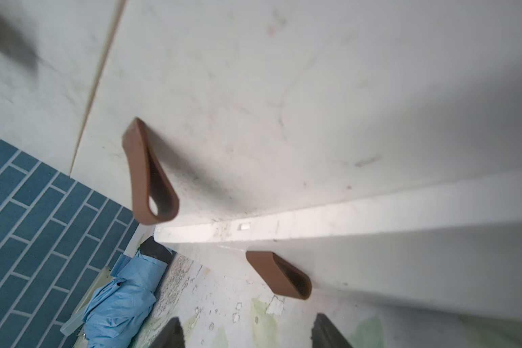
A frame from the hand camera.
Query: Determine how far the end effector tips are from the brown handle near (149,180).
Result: 66 millimeters
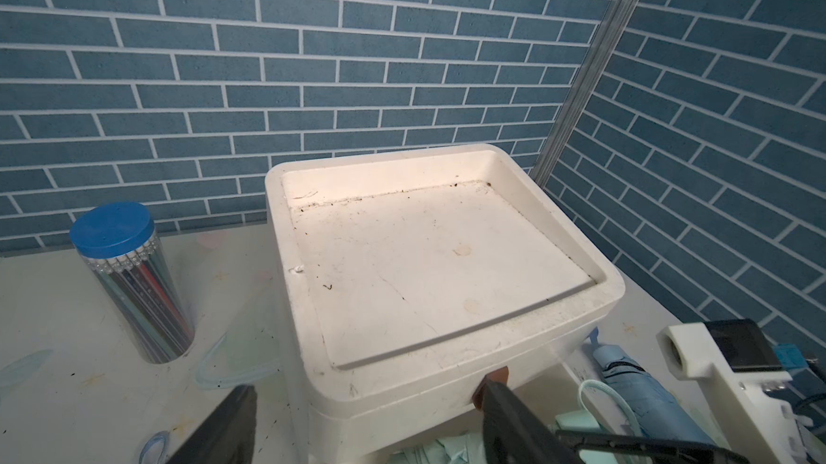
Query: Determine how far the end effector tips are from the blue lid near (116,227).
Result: 336 millimeters
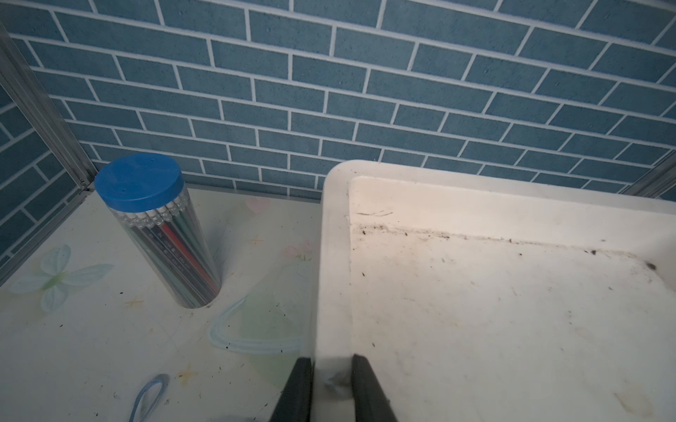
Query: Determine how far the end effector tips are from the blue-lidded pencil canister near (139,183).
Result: 229 millimeters
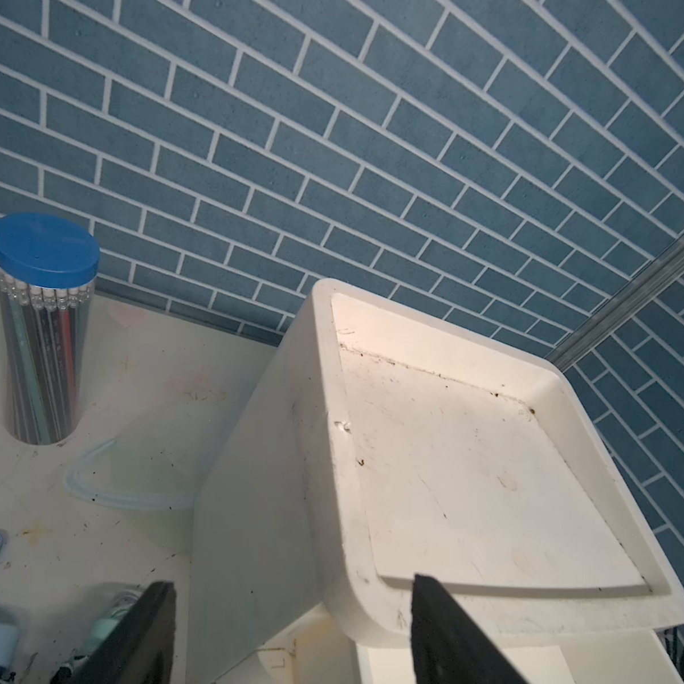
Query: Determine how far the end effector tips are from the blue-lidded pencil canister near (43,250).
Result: 281 millimeters
